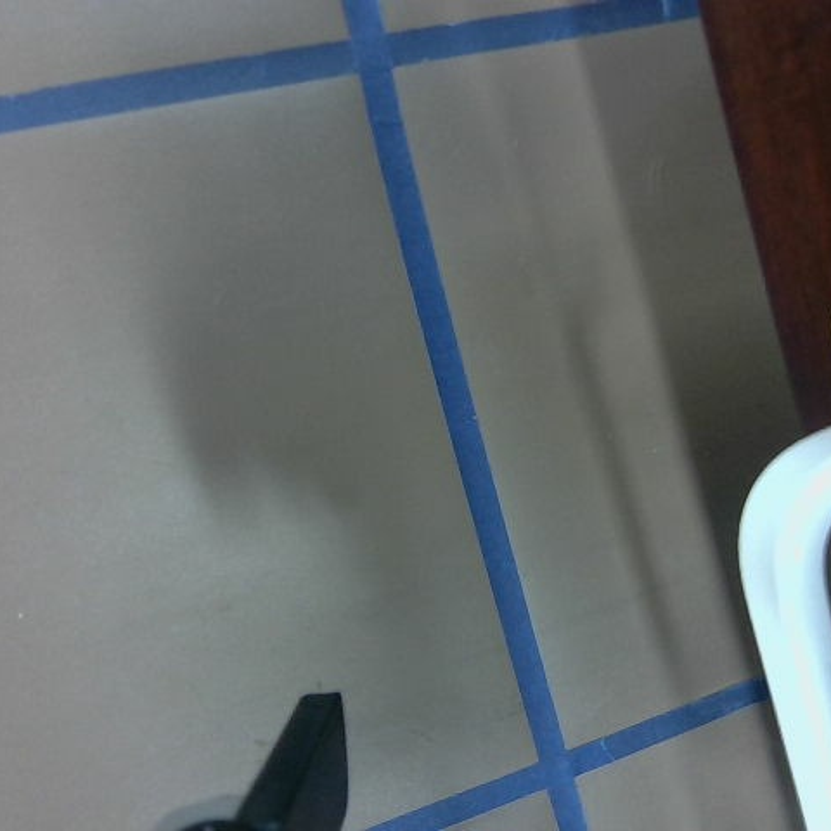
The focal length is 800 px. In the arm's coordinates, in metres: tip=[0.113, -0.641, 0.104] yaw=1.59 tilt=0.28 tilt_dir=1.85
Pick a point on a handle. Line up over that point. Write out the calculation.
Handle: pixel (812, 591)
Spot straight below the gripper: (475, 581)
Gap right in the picture ≈ 0.027 m
Gap up in the picture ≈ 0.030 m
Picture right, in the arm's axes = (cos(yaw), sin(yaw)) = (cos(1.59), sin(1.59)) = (-0.019, 1.000)
Picture up, in the arm's axes = (-sin(yaw), cos(yaw)) = (-1.000, -0.019)
Move = gap right * picture right + gap up * picture up = 0.027 * (-0.019, 1.000) + 0.030 * (-1.000, -0.019) = (-0.031, 0.026) m
Target = tip + move = (0.113, -0.641) + (-0.031, 0.026) = (0.082, -0.615) m
Length of the move = sqrt((-0.031)^2 + 0.026^2) = 0.040 m
Lined up already (within 0.02 m)? 0.040 >= 0.02, so no
